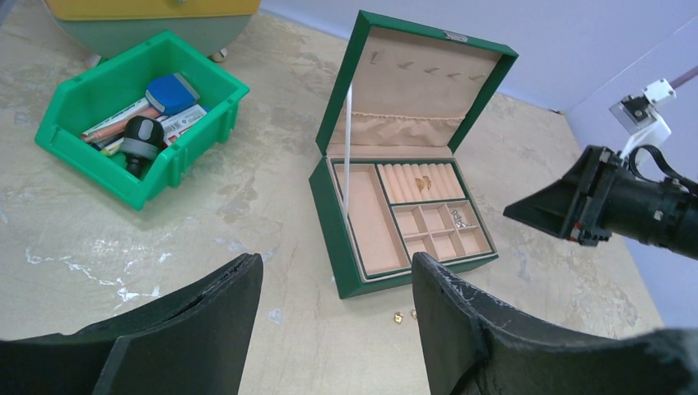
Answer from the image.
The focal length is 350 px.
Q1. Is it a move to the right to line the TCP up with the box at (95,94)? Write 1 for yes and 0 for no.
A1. 0

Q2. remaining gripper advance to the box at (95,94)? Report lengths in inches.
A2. around 9.7in

